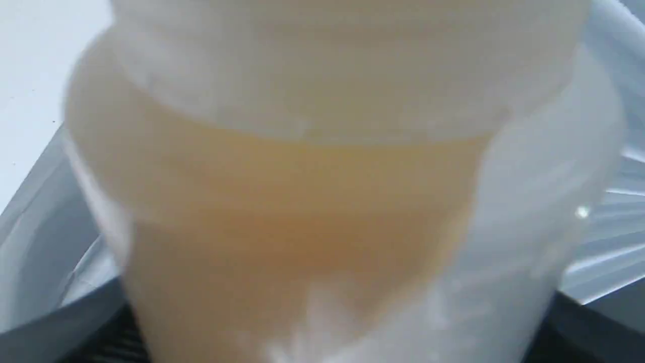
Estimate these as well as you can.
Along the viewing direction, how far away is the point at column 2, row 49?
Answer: It's roughly 27.9 centimetres from the lens.
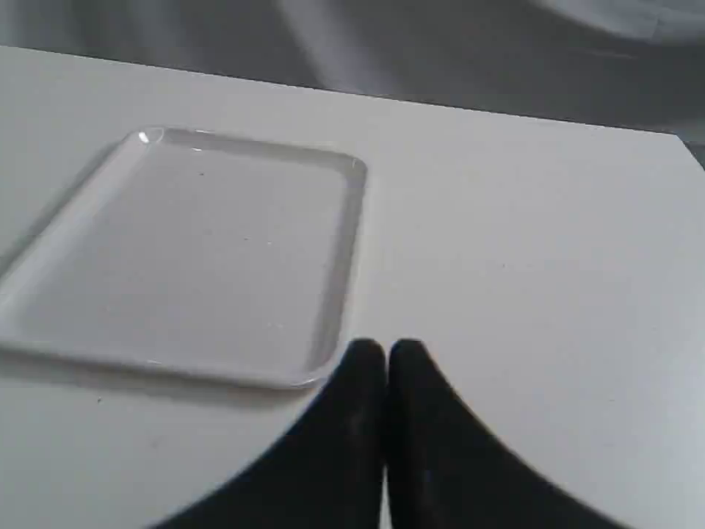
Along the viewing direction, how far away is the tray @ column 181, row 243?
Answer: It's roughly 39.9 centimetres from the lens.
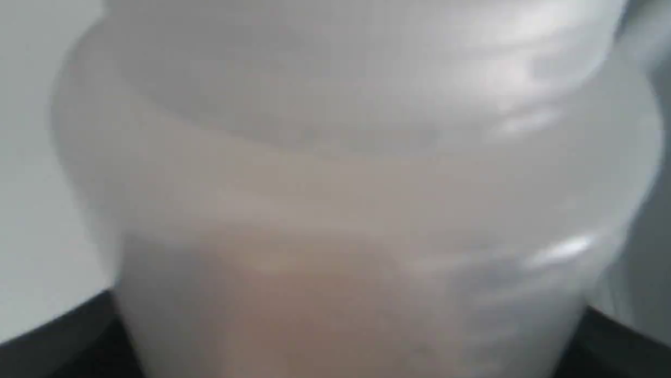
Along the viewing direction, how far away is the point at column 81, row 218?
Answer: It's roughly 20.4 centimetres from the lens.
